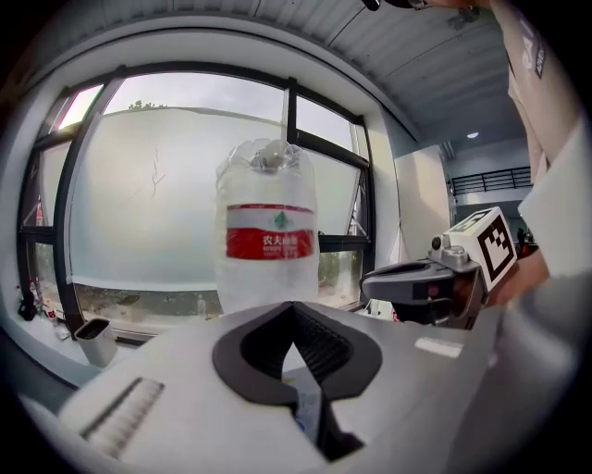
Q1. I'm trying to tell which is farther from the camera, the spot at pixel (378,197) or the spot at pixel (239,196).
A1. the spot at pixel (378,197)

Q2. So how far is the spot at pixel (393,179) from the spot at pixel (383,231)?
A2. 51 cm

Q3. Quick one: the spot at pixel (383,231) nearer the lens than the spot at pixel (194,314)? (yes/no)
A3. no

Q4. Measure how much further back the spot at pixel (327,251) is relative to the spot at pixel (369,280).
A4. 91 cm

Q5. how far away is the spot at pixel (393,179) from the camera in this shot
A5. 109 cm

